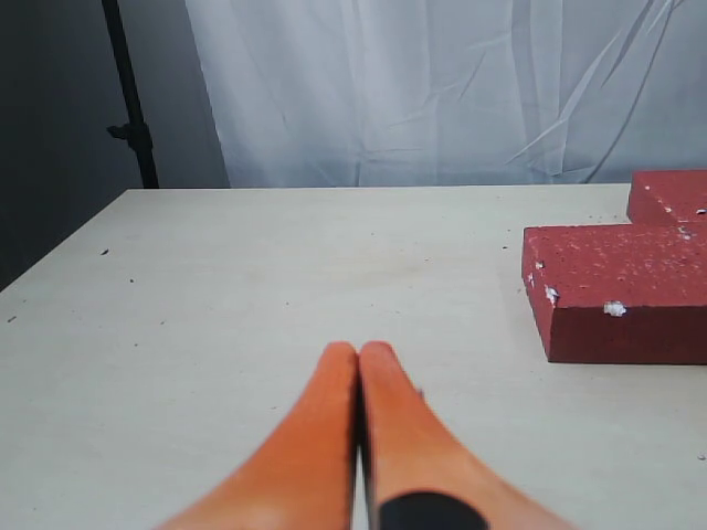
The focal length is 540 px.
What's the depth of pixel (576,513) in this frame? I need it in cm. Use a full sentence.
In this image, the depth of pixel (576,513) is roughly 29.5 cm.
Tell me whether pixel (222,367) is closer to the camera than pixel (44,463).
Nope.
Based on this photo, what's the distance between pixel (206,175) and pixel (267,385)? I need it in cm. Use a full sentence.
distance from pixel (206,175) to pixel (267,385) is roughly 47.2 cm
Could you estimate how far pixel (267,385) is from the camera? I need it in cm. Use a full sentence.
The distance from the camera to pixel (267,385) comes out to 39.7 cm.
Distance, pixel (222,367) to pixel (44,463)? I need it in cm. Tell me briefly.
Straight-line distance, pixel (222,367) to pixel (44,463): 12.6 cm.
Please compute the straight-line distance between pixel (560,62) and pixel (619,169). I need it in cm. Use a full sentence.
Taking depth into account, pixel (560,62) and pixel (619,169) are 15.8 cm apart.
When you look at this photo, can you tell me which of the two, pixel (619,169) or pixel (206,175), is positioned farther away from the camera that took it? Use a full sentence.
When pixel (619,169) and pixel (206,175) are compared by camera distance, the farther is pixel (206,175).
